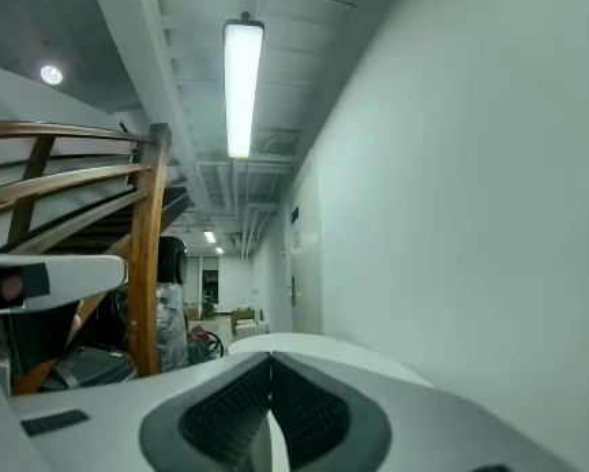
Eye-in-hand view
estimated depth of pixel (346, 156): 98.4 cm
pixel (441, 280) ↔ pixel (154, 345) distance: 138.1 cm
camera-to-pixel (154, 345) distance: 93.6 cm
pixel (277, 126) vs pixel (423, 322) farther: pixel (277, 126)
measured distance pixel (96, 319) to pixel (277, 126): 211.4 cm
